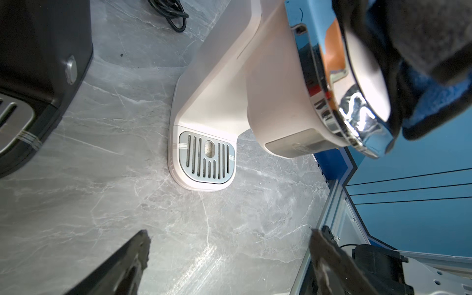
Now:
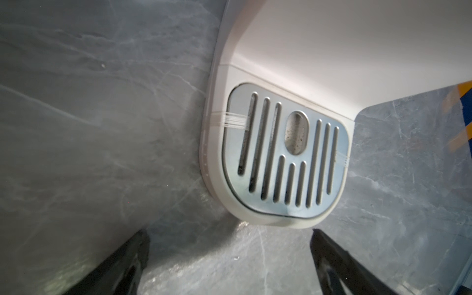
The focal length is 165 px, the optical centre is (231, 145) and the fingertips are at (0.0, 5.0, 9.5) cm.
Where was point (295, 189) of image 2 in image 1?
[212, 171]
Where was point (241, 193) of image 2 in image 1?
[188, 173]
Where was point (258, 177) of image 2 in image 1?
[195, 167]
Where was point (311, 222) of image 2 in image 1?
[222, 186]
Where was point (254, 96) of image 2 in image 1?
[189, 136]
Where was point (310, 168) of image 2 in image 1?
[218, 162]
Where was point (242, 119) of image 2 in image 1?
[185, 145]
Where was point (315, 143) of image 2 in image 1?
[219, 152]
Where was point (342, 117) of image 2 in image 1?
[229, 141]
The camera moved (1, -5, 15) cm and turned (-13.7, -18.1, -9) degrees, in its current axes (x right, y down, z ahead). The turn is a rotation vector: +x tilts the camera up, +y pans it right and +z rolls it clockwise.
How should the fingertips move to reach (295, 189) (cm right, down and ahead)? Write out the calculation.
Match in image 1: (212, 171)
Lens distortion: small
Corrected for the turn = (212, 171) rotated by (13.7, 18.1, 9) degrees = (264, 132)
Disparity in y = 132 - 189 = -57 px
Pixels from centre = 132 - 145 = -13 px
Depth = (focal length * move down - pixels from centre * move ahead) / disparity = (165 * (-5) - (-13) * 15) / (-57) = (-825 - (-195)) / (-57) = -630 / (-57) = 11.1 cm
Right of the camera: about 4.3 cm
Down from the camera: about 2.8 cm
From the fingertips = (right, down, depth) - fingertips = (4.3, 2.8, 11.1) - (0.0, 5.0, 9.5) = (4.3, -2.2, 1.6) cm
Between the fingers? no
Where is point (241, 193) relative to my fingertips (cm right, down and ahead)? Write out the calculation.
Match in image 1: (188, 173)
Lens distortion: small
Corrected for the turn = (188, 173) rotated by (13.7, 18.1, 9) degrees = (241, 130)
Disparity in y = 130 - 193 = -63 px
Pixels from centre = 130 - 145 = -15 px
Depth = (focal length * move down - pixels from centre * move ahead) / disparity = (165 * (-5) - (-15) * 15) / (-63) = (-825 - (-225)) / (-63) = -600 / (-63) = 9.5 cm
Right of the camera: about 0.6 cm
Down from the camera: about 2.6 cm
From the fingertips = (right, down, depth) - fingertips = (0.6, 2.6, 9.5) - (0.0, 5.0, 9.5) = (0.6, -2.4, 0.0) cm
Between the fingers? no
